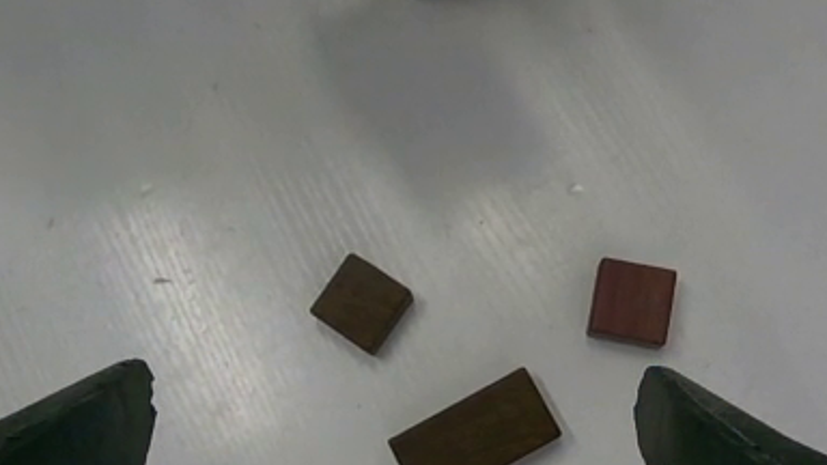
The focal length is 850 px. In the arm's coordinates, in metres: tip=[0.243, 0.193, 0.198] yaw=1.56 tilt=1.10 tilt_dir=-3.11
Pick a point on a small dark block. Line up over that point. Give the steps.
Small dark block: pixel (632, 302)
Where the gripper would land: (457, 427)
Offset right in the image ≈ 0.067 m
Offset up in the image ≈ 0.046 m
Image right, in the arm's axes = (cos(yaw), sin(yaw)) = (cos(1.56), sin(1.56)) = (0.011, 1.000)
Image up, in the arm's axes = (-sin(yaw), cos(yaw)) = (-1.000, 0.011)
Move = offset right × image right + offset up × image up = 0.067 × (0.011, 1.000) + 0.046 × (-1.000, 0.011) = (-0.045, 0.068) m
New position = tip + move = (0.243, 0.193) + (-0.045, 0.068) = (0.198, 0.261) m
Distance to move = √((-0.045)² + 0.068²) = 0.082 m
Lined up before moving (within 0.02 m)? 0.082 ≥ 0.02, so no
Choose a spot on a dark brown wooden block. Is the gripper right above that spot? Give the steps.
Dark brown wooden block: pixel (502, 423)
Where the gripper would land: (457, 427)
Offset right in the image ≈ 0.017 m
Offset up in the image ≈ 0.001 m
Image right, in the arm's axes = (cos(yaw), sin(yaw)) = (cos(1.56), sin(1.56)) = (0.011, 1.000)
Image up, in the arm's axes = (-sin(yaw), cos(yaw)) = (-1.000, 0.011)
Move = offset right × image right + offset up × image up = 0.017 × (0.011, 1.000) + 0.001 × (-1.000, 0.011) = (-0.001, 0.017) m
New position = tip + move = (0.243, 0.193) + (-0.001, 0.017) = (0.242, 0.210) m
Distance to move = √((-0.001)² + 0.017²) = 0.017 m
Lined up (within 0.02 m)? 0.017 < 0.02, so yes
